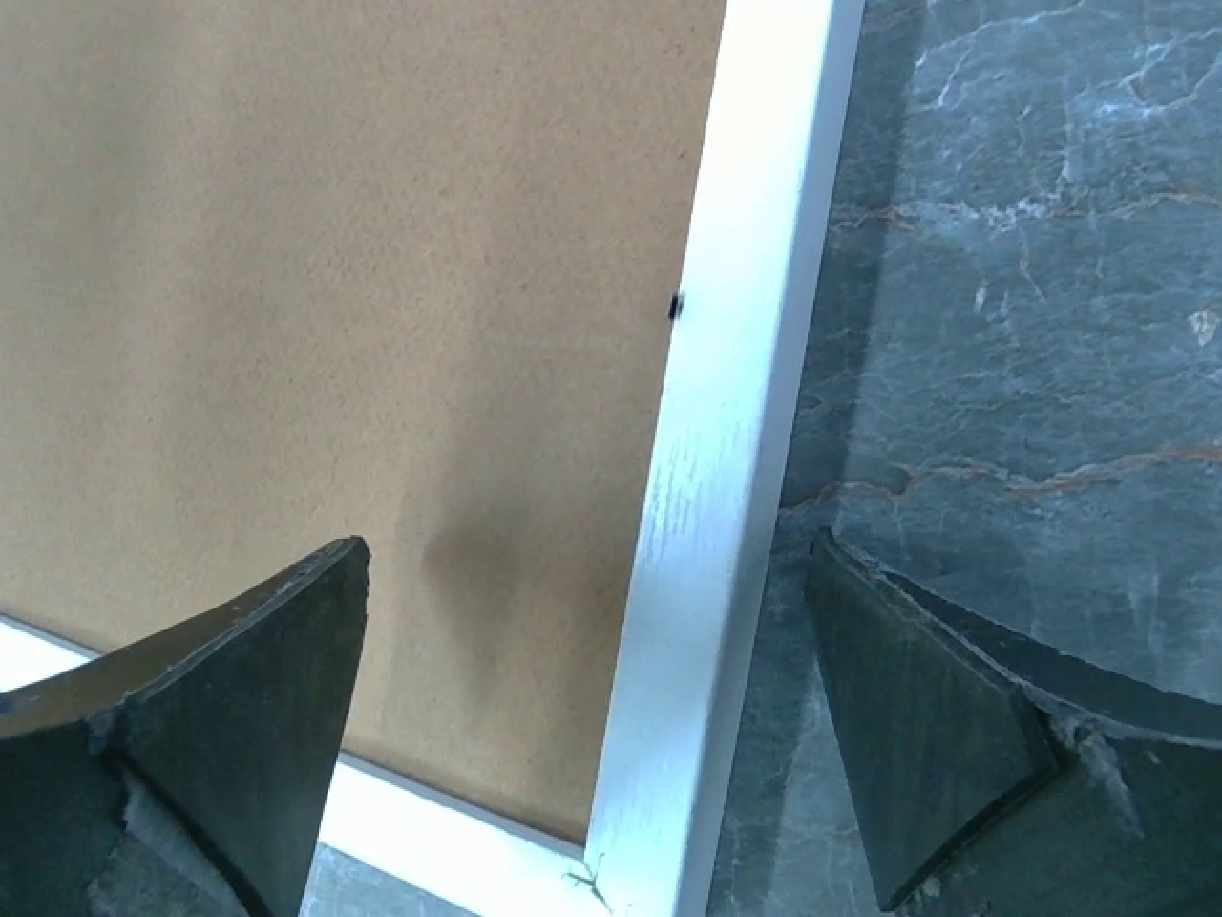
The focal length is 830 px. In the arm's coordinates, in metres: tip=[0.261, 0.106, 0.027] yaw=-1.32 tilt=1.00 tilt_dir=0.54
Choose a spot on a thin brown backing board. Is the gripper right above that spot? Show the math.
Thin brown backing board: at (237, 256)
Going straight down, the gripper lands at: (594, 553)
Offset right in the image: about -0.088 m
Offset up in the image: about 0.066 m
Image right, in the arm's axes = (cos(yaw), sin(yaw)) = (cos(-1.32), sin(-1.32)) = (0.248, -0.969)
Image up, in the arm's axes = (-sin(yaw), cos(yaw)) = (0.969, 0.248)
Move = offset right * image right + offset up * image up = -0.088 * (0.248, -0.969) + 0.066 * (0.969, 0.248) = (0.042, 0.102) m
Target = tip + move = (0.261, 0.106) + (0.042, 0.102) = (0.303, 0.208) m
Distance to move = sqrt(0.042^2 + 0.102^2) = 0.110 m
Lined up (within 0.02 m)? 0.110 >= 0.02, so no
